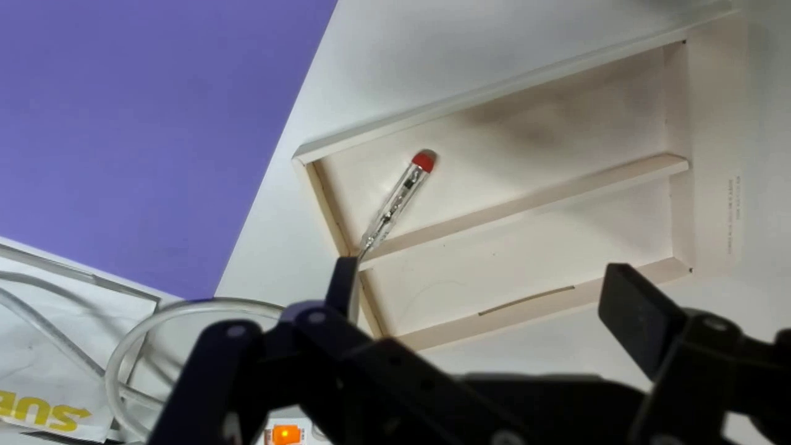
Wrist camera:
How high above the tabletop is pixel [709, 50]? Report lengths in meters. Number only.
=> 0.025
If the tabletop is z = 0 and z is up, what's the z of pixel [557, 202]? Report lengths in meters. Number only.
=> 0.017
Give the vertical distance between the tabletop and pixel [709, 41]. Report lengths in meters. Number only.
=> 0.025
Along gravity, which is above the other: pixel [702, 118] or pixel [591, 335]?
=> pixel [702, 118]
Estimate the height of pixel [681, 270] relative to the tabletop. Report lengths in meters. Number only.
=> 0.020
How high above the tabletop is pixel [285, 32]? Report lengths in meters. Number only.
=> 0.000
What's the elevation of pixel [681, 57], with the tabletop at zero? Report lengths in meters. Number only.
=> 0.018
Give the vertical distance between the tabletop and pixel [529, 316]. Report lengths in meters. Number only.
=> 0.020
